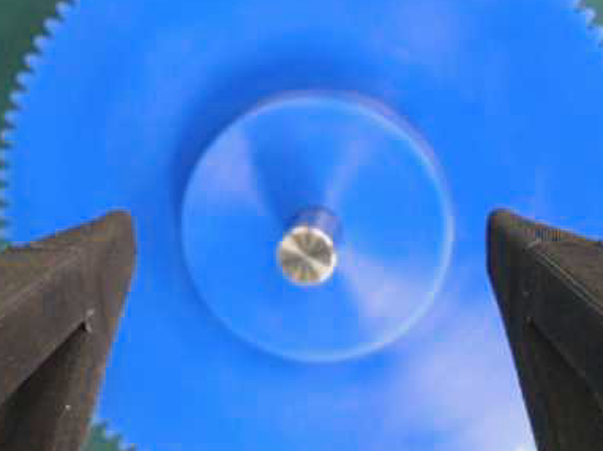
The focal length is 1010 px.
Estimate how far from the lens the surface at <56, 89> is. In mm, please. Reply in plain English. Around 225 mm.
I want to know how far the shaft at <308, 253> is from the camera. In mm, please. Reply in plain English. That's 201 mm.
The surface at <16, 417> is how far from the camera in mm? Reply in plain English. 132 mm, roughly.
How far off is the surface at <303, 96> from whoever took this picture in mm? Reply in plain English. Estimated at 214 mm.
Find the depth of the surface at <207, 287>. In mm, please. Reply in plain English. The surface at <207, 287> sits about 224 mm away.
